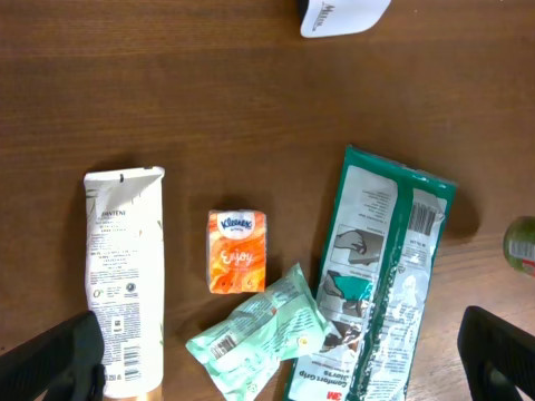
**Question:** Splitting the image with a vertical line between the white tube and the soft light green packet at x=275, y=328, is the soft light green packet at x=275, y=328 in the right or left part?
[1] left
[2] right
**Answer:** 2

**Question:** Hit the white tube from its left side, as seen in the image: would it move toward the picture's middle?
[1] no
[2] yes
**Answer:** 2

